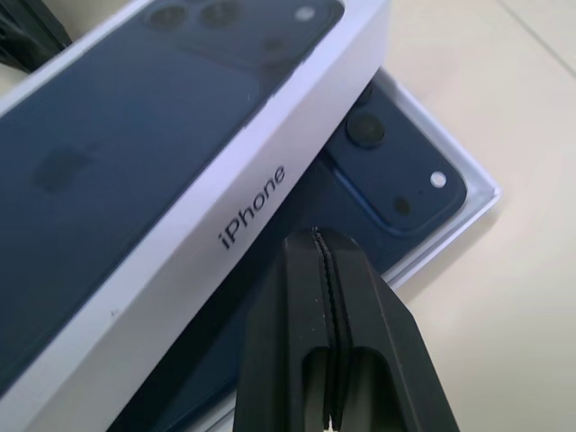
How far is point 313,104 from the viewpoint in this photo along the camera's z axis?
99 mm

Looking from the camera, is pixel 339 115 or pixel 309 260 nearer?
pixel 309 260

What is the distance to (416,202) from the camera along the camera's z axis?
0.404 ft

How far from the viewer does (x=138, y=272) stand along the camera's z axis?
0.250 feet

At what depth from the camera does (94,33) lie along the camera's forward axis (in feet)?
0.395

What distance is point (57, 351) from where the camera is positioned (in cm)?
7.2

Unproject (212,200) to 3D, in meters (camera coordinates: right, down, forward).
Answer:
(-0.016, -0.004, 0.082)

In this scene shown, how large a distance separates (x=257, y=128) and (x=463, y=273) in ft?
0.290

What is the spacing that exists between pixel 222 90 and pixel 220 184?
3.0 cm

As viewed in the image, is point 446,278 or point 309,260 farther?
point 446,278

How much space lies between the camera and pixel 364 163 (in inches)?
4.92

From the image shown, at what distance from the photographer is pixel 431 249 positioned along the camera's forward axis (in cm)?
12.4

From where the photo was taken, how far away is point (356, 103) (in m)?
0.139

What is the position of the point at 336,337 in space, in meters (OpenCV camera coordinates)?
(0.009, 0.021, 0.060)

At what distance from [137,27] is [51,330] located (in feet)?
0.329

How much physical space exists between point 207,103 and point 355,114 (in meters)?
0.061

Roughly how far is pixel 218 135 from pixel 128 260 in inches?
1.45

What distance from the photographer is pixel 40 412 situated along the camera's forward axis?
0.227 ft

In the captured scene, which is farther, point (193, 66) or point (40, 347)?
point (193, 66)

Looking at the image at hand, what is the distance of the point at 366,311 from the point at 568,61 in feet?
0.639

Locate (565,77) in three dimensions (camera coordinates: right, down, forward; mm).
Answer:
(137, -67, 170)
